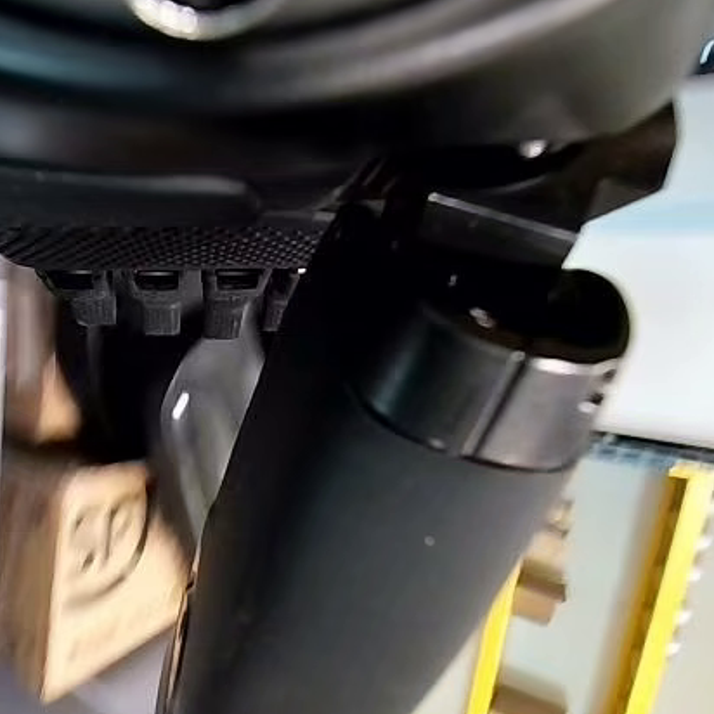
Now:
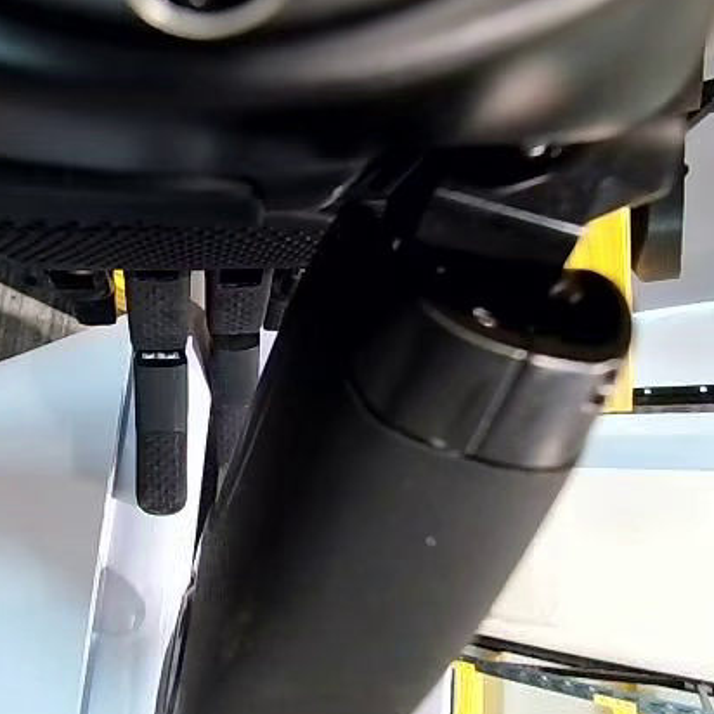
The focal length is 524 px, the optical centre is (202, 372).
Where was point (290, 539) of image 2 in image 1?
on the gripper
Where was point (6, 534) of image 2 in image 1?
out of view
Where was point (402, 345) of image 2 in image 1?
on the gripper
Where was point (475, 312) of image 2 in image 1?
on the gripper
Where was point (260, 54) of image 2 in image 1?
on the gripper
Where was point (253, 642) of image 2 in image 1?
on the gripper
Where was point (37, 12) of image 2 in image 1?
on the gripper
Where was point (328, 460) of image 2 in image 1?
on the gripper
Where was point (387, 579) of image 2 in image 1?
on the gripper
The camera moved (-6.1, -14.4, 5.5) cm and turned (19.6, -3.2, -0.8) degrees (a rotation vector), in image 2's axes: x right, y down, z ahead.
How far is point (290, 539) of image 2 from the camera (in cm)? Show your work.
Match in image 1: it moves with the camera, so can't triangulate
Depth by eye: about 6.6 cm
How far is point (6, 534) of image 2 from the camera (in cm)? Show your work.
Match in image 1: out of view, so can't triangulate
Depth by eye: about 24.2 cm
